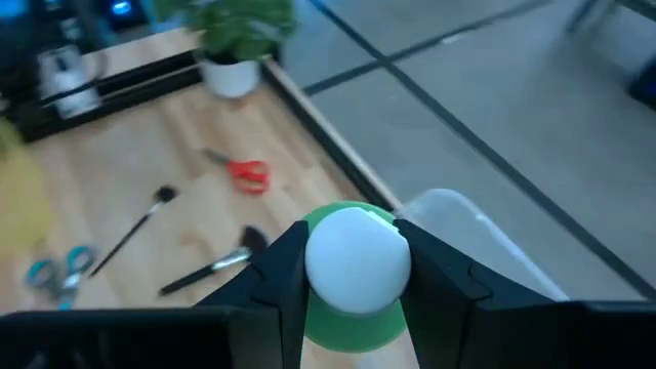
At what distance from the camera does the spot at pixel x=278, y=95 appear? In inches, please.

24.7 in

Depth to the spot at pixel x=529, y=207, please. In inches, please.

60.9 in

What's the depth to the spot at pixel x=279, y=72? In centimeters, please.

64.6 cm

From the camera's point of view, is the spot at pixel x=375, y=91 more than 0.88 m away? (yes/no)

yes

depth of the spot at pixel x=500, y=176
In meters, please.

1.635 m

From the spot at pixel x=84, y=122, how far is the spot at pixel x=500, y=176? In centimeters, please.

166.7 cm

